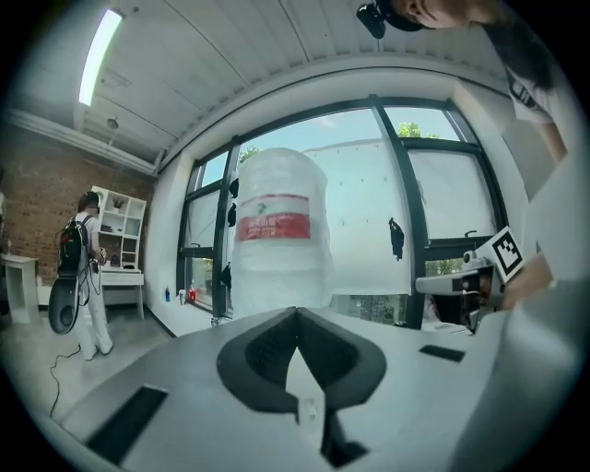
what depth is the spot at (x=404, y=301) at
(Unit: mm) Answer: 767
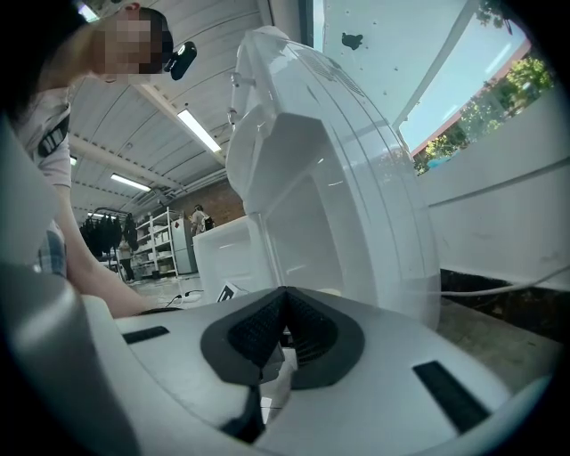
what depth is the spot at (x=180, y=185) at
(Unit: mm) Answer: 3882
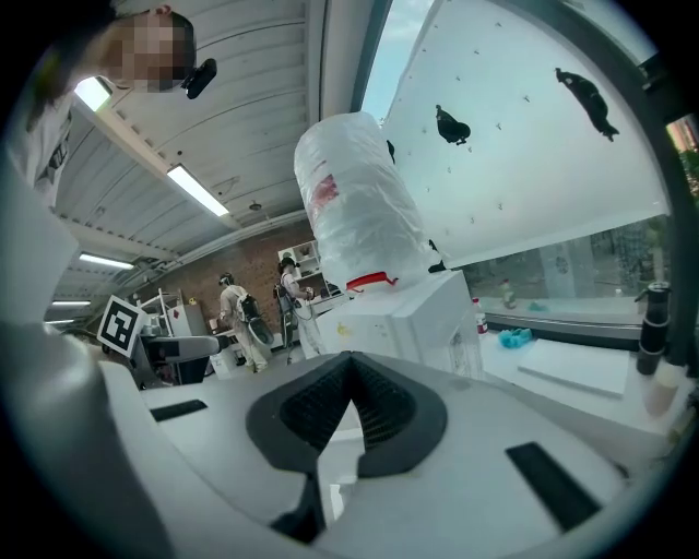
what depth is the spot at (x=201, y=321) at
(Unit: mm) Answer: 2854
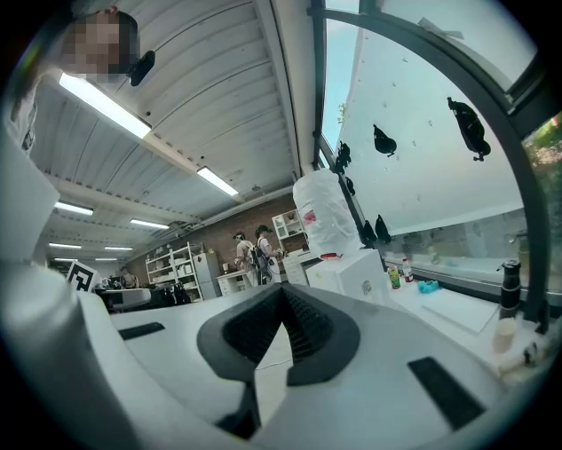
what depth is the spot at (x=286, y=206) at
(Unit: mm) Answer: 4222
